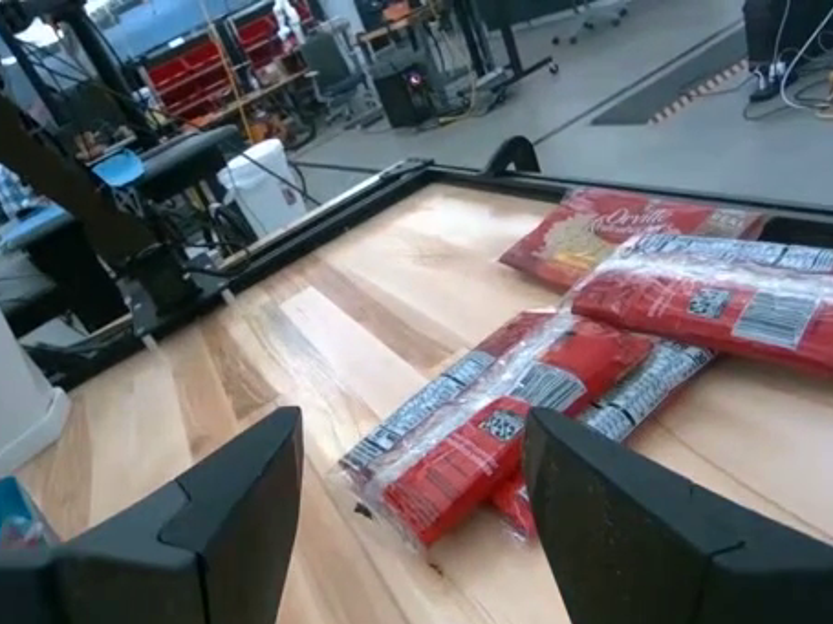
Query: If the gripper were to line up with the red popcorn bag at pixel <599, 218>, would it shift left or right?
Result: right
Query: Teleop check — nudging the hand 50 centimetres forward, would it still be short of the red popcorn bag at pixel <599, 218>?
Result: no
